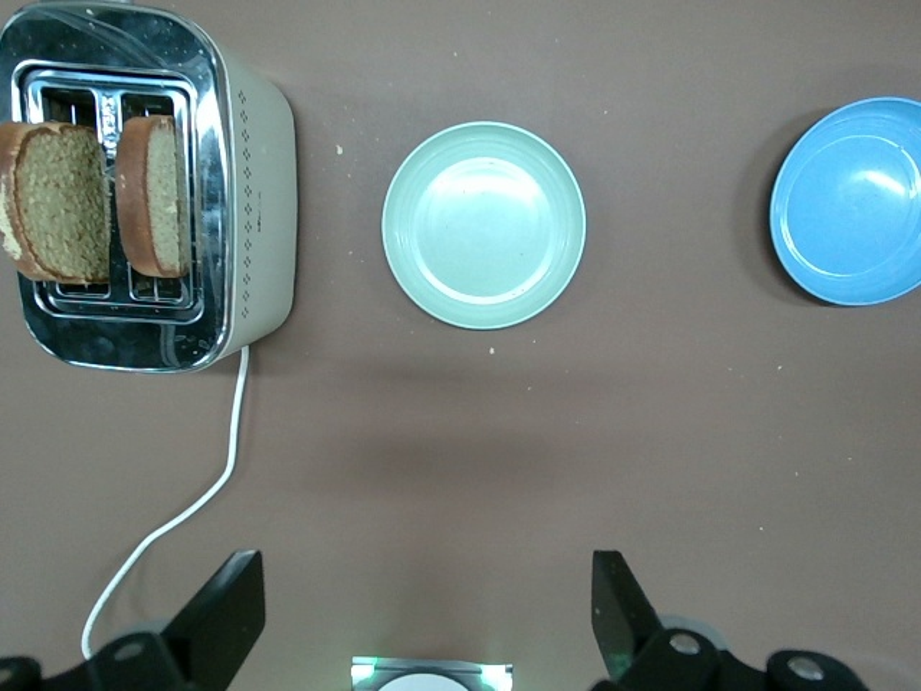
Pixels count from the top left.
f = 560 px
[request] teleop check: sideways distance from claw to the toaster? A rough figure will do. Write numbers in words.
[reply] left two hundred twenty-eight millimetres
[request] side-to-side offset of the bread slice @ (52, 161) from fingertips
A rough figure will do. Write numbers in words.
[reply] left two hundred fifty-six millimetres
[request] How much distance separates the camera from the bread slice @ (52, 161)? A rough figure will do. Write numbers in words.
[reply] three hundred fifty-seven millimetres
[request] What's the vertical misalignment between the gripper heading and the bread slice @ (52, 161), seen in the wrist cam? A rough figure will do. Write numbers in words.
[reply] up one hundred sixty-seven millimetres
